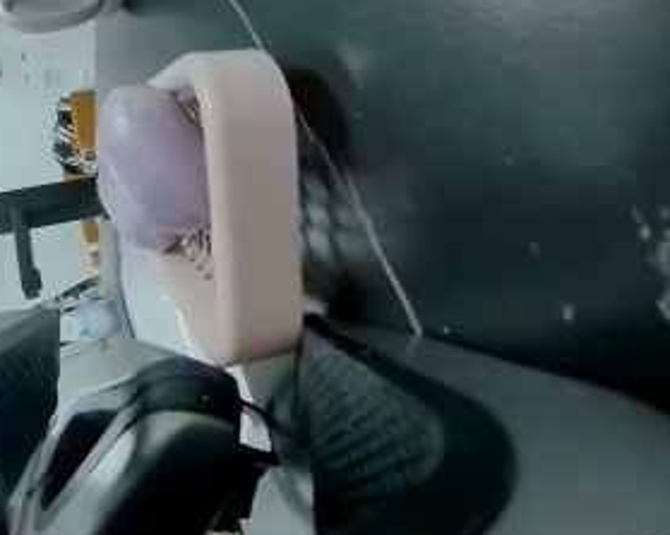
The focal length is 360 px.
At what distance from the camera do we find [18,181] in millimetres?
2789

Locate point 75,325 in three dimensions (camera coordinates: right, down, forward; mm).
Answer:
(-457, 140, 578)

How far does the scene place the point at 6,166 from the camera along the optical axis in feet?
8.320

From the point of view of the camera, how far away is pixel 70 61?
184.7 centimetres

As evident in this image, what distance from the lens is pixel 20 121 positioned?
2.239 meters

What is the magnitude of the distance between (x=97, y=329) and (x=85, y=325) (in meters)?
0.025

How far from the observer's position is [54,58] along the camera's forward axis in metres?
1.745

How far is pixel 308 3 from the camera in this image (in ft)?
0.255

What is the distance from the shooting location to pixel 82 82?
206.3 centimetres

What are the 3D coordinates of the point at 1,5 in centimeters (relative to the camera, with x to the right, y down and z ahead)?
(-16.3, -12.8, 9.5)

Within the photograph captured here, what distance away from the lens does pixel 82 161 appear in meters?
2.644

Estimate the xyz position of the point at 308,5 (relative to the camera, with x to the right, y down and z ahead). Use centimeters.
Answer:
(-0.2, -6.4, 7.8)

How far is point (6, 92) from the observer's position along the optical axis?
1906 millimetres
